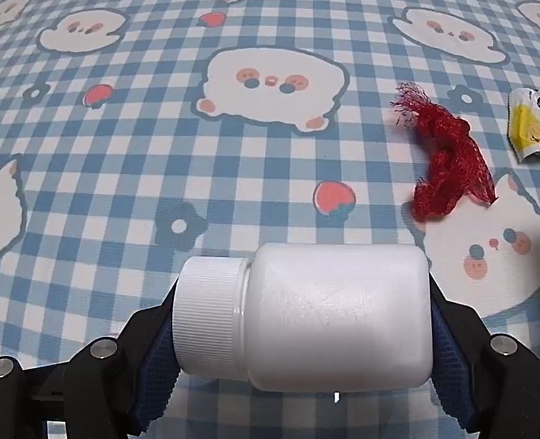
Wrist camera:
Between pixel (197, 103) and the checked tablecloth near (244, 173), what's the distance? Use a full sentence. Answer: A straight line from pixel (197, 103) to the checked tablecloth near (244, 173) would be 6.6 cm long.
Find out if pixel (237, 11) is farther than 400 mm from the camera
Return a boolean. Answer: False
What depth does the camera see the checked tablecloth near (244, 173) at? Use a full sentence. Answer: Looking through the camera, the checked tablecloth near (244, 173) is about 21.4 cm away.
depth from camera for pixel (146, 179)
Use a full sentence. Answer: Pixel (146, 179) sits 21.5 cm from the camera.
